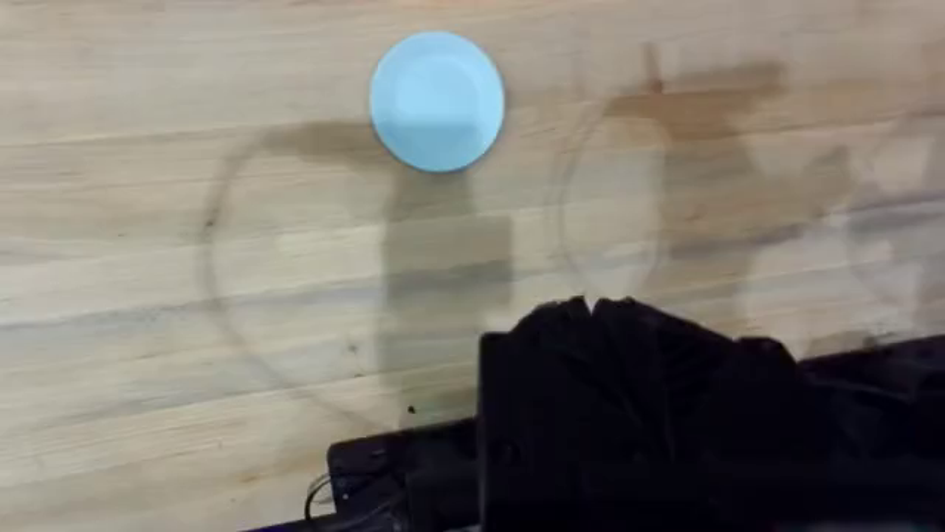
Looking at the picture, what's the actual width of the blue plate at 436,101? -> Approximately 11.6 centimetres
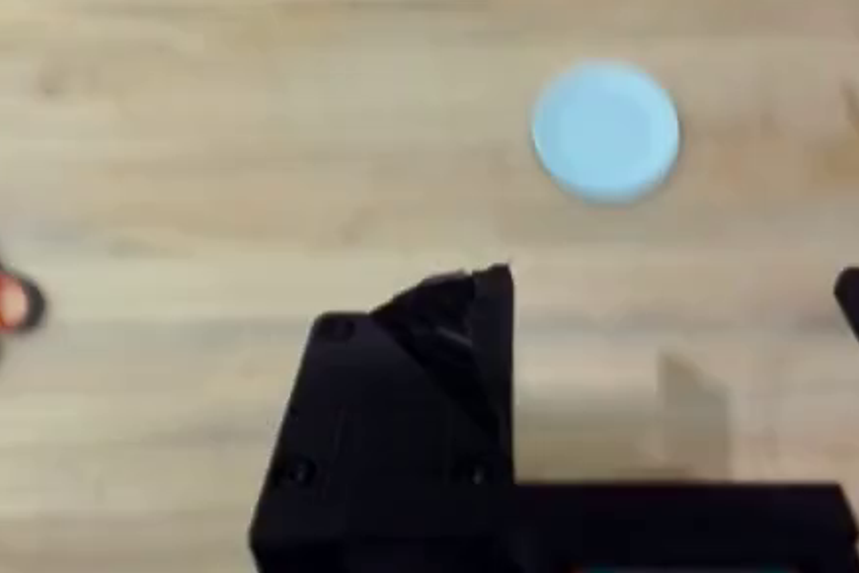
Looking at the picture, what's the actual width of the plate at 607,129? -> Approximately 11.7 centimetres
